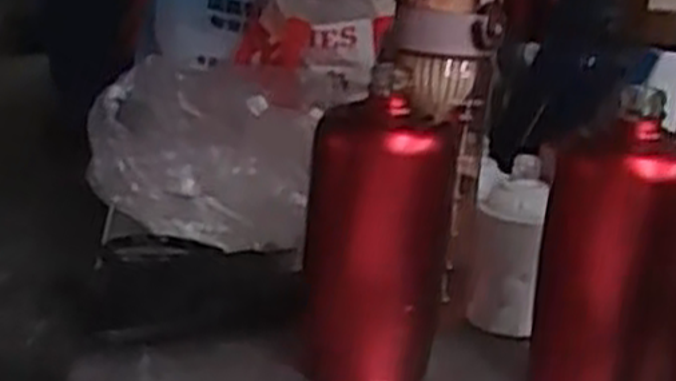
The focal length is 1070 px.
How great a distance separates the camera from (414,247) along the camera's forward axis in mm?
659

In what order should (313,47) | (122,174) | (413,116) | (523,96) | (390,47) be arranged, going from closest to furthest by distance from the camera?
(413,116) → (390,47) → (122,174) → (313,47) → (523,96)

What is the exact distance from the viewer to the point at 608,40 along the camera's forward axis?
1031 millimetres

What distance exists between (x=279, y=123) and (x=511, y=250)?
9.19 inches

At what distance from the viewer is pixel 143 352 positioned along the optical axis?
2.190ft

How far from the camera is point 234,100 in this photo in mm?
872

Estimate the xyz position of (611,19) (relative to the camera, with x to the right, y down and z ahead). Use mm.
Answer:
(261, -163, 1037)

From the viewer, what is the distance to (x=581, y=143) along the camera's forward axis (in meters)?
0.633

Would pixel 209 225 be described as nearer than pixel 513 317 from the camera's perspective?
No

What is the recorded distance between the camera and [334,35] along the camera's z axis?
97.6 centimetres

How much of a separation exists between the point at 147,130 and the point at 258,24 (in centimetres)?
28.4

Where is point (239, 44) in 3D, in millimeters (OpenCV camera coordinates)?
(-109, -162, 1191)

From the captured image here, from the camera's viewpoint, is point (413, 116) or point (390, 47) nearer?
point (413, 116)

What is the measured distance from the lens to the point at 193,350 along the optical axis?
0.685m

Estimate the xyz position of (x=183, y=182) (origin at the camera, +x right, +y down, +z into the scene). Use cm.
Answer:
(-11.2, -0.6, 77.3)

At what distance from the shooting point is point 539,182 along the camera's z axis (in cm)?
73.6

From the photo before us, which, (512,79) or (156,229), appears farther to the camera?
(512,79)

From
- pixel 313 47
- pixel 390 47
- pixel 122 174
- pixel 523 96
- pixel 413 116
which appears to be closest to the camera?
pixel 413 116

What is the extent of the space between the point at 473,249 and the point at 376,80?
0.190 metres

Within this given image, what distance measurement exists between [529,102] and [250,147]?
431 mm

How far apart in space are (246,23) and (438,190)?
0.577 m

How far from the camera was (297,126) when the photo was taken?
0.854m

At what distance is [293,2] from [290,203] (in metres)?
0.376
